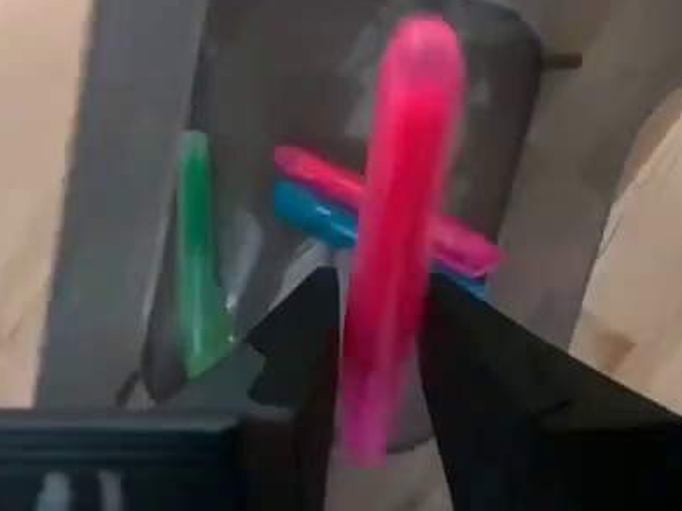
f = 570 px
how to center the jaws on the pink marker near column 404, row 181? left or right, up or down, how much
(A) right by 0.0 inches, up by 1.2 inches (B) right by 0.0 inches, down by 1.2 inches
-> A
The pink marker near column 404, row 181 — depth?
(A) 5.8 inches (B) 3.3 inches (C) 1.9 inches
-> B
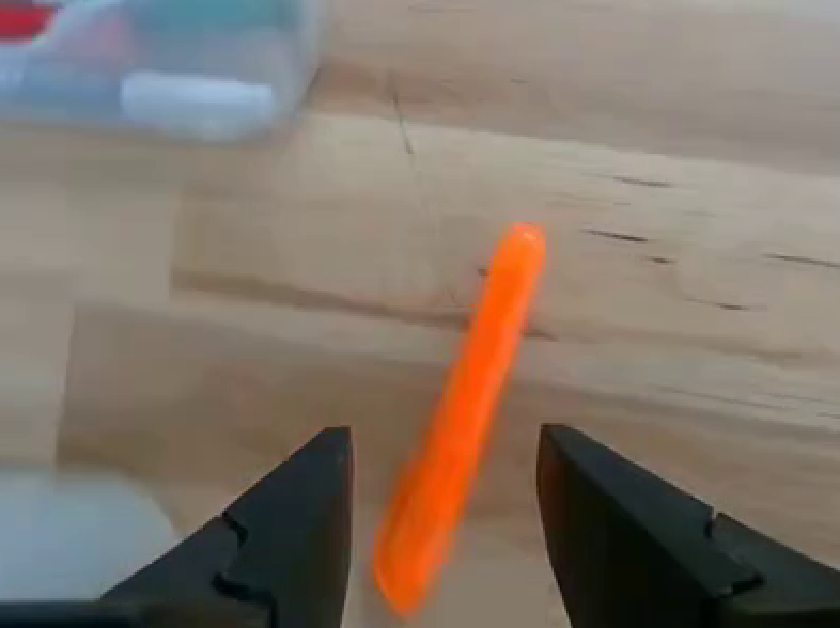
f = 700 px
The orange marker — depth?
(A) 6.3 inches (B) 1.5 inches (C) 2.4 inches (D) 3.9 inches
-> A
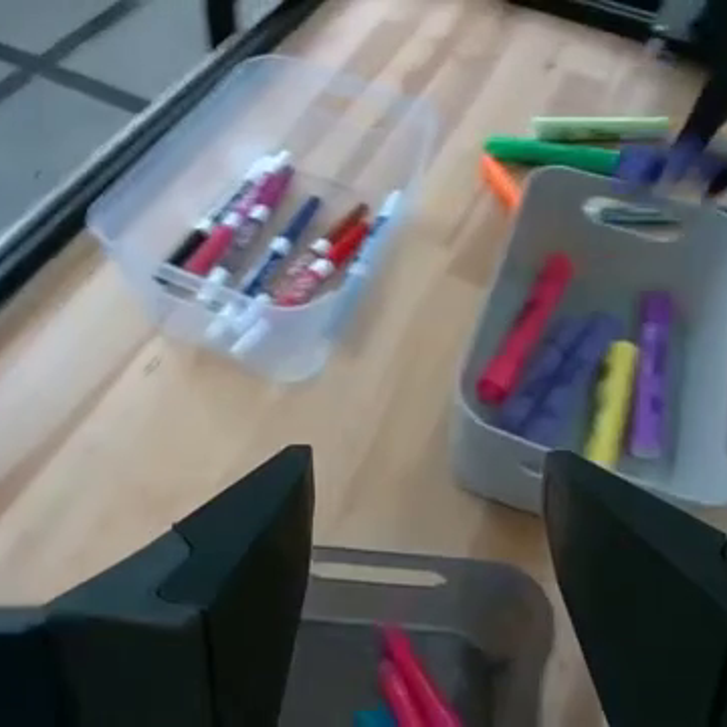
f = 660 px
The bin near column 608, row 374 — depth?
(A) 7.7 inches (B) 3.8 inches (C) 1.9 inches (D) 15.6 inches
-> D
